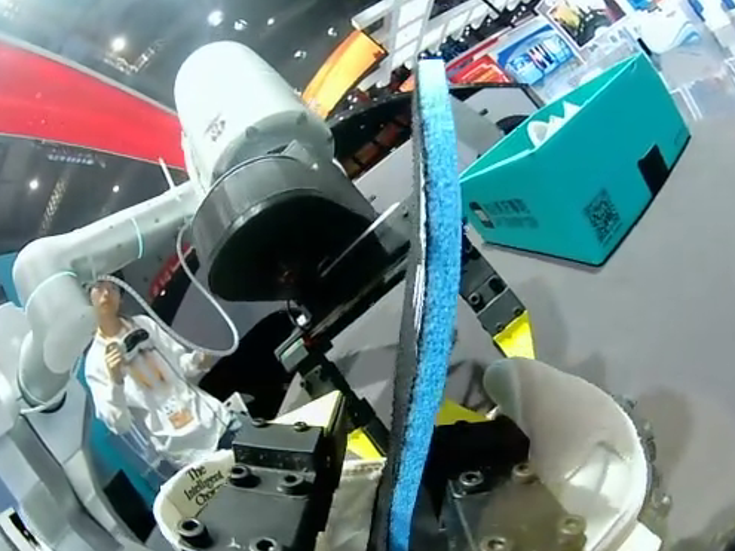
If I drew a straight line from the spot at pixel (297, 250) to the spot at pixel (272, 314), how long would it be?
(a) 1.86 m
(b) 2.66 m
b
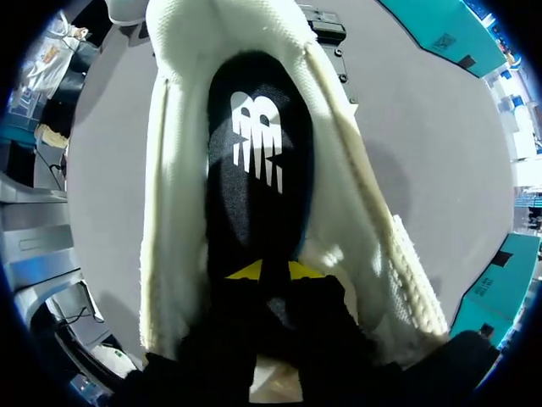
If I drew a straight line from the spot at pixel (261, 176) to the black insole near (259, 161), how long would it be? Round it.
0.01 m
